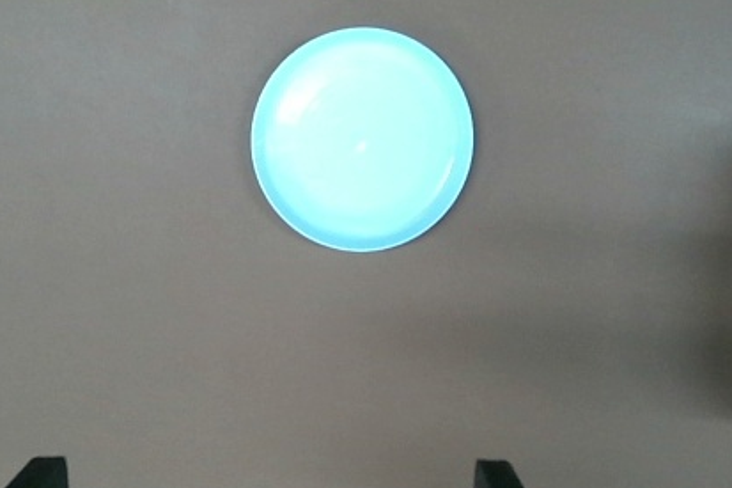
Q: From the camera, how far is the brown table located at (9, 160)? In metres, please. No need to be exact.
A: 0.62
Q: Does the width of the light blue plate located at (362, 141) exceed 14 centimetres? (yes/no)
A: yes
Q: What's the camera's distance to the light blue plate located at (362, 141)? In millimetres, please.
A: 588
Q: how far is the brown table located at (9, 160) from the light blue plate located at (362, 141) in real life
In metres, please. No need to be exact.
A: 0.32
